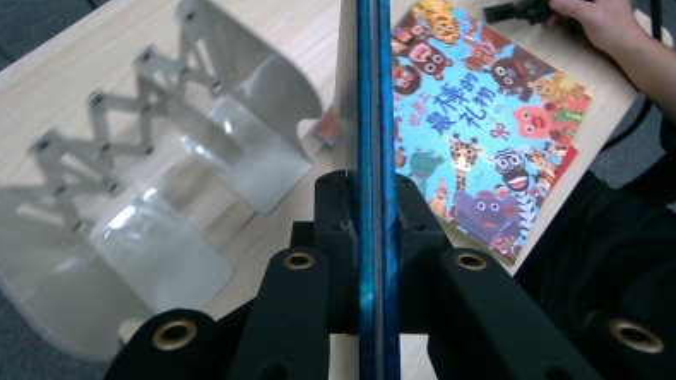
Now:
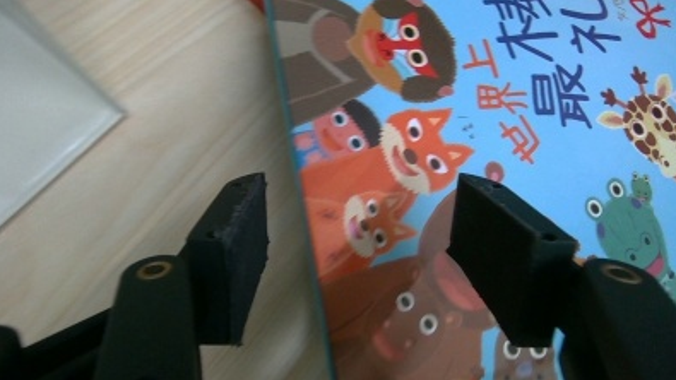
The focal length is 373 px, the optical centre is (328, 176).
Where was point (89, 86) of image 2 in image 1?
[302, 155]
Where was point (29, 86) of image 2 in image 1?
[284, 156]
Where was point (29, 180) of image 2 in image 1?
[287, 186]
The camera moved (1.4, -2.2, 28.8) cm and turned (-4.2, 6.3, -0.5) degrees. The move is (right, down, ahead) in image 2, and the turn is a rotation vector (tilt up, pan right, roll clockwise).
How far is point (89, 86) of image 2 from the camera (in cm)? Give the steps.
Same point in image 1: (302, 155)
Lens distortion: small
Corrected for the turn = (302, 155) rotated by (4.2, -6.3, 0.5) degrees = (260, 126)
Shift in x = 260 − 89 = 171 px
Pixels from centre = 260 − 328 = -68 px
Depth = (focal length × move right − pixels from centre × move ahead) ÷ shift = (373 × 1.4 − (-68) × 28.8) ÷ 171 = (522.2 − (-1958.4)) ÷ 171 = 2480.6 ÷ 171 = 14.5 cm
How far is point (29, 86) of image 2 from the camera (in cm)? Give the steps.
Same point in image 1: (284, 156)
Lens distortion: small
Corrected for the turn = (284, 156) rotated by (4.2, -6.3, 0.5) degrees = (242, 127)
Shift in x = 242 − 29 = 213 px
Pixels from centre = 242 − 328 = -86 px
Depth = (focal length × move right − pixels from centre × move ahead) ÷ shift = (373 × 1.4 − (-86) × 28.8) ÷ 213 = (522.2 − (-2476.8)) ÷ 213 = 2999 ÷ 213 = 14.1 cm
